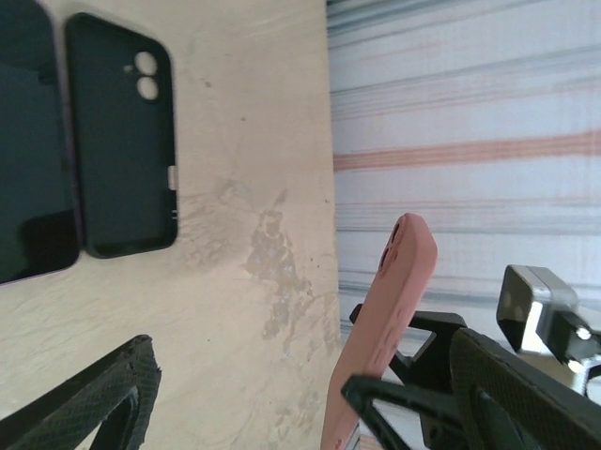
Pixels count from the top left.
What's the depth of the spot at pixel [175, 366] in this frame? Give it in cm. 29.1 cm.
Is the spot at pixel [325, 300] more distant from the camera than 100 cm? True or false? False.
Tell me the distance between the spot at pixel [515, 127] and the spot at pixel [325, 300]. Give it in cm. 36.7 cm.
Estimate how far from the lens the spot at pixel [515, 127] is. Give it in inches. 20.1 in.
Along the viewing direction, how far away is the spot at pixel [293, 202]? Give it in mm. 459 mm.
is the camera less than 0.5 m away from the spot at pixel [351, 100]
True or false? False.
